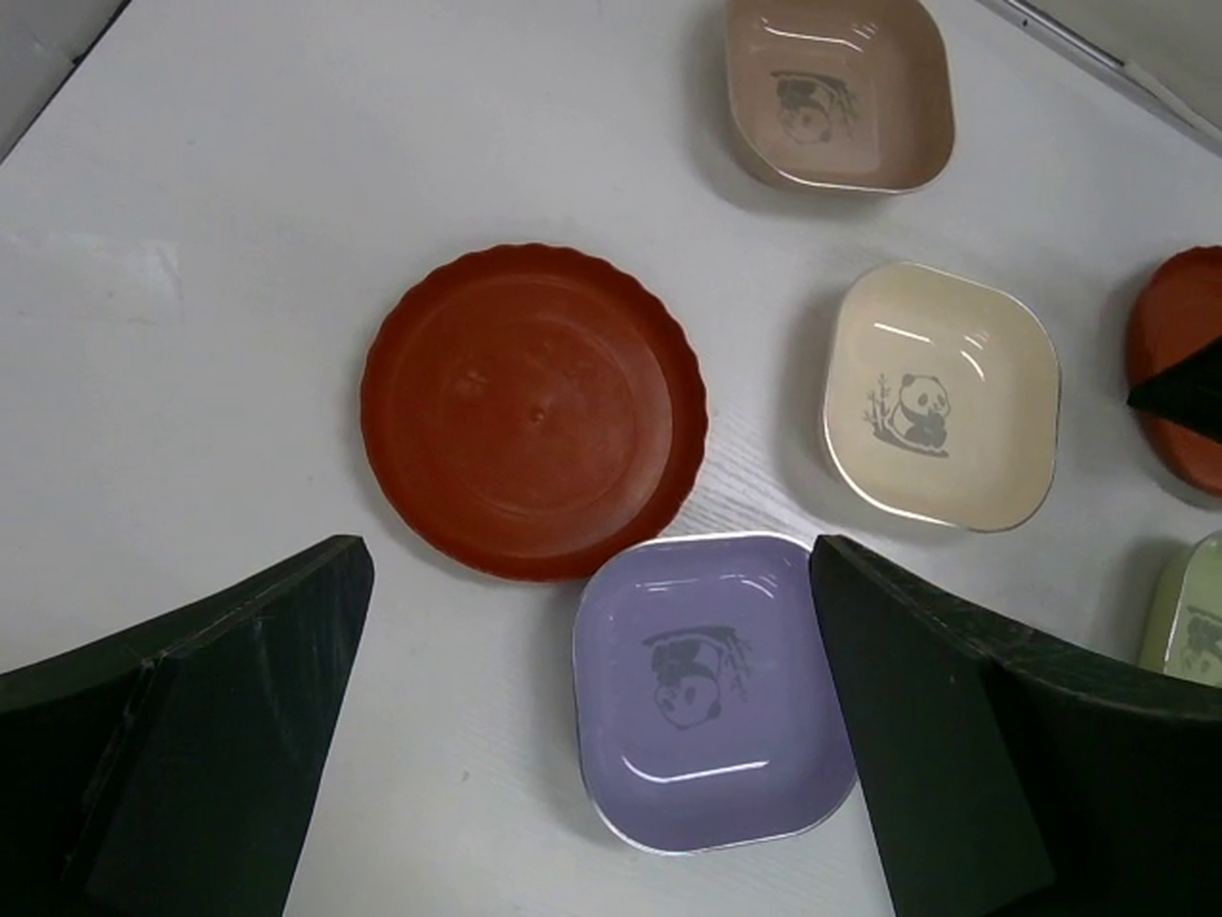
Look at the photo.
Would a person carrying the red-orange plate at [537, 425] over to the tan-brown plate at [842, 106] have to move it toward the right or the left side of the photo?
right
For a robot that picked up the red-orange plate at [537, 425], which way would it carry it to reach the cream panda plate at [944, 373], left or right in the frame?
right
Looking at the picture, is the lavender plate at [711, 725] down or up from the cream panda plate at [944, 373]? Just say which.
down
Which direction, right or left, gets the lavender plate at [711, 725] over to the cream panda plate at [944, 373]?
right
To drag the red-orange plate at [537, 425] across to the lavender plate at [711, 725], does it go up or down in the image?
down
